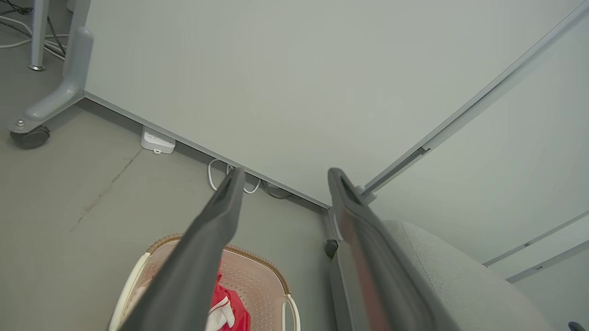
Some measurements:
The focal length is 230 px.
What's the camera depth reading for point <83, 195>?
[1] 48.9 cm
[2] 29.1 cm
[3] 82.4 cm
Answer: 1
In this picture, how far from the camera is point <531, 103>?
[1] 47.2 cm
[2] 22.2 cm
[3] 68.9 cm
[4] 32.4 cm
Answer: 3
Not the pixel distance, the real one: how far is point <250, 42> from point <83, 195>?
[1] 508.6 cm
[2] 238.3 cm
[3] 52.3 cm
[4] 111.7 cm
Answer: 3
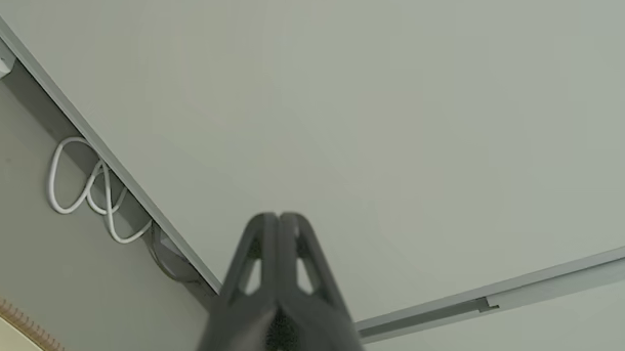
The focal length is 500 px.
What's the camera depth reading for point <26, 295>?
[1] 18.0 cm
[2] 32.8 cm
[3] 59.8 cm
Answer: 3
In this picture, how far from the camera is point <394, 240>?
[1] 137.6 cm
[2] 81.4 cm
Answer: 2
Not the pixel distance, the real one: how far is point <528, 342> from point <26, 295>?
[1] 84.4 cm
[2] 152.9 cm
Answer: 1
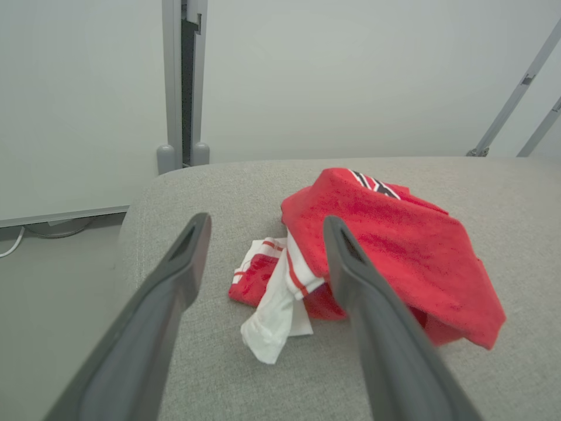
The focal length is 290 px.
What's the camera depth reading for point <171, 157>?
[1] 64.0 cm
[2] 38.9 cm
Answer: 1
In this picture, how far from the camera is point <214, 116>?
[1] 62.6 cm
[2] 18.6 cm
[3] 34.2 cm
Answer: 1
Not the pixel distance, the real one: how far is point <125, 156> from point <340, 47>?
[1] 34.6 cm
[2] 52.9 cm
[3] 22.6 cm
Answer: 2
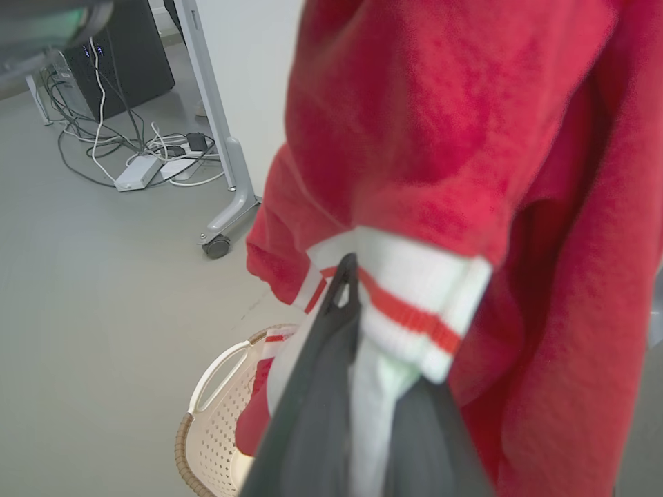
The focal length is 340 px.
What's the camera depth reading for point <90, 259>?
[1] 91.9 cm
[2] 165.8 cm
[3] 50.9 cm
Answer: 1
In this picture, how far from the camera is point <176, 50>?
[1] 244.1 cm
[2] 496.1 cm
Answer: 1
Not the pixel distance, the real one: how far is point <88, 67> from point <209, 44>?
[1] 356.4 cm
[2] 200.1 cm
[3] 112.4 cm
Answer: 3
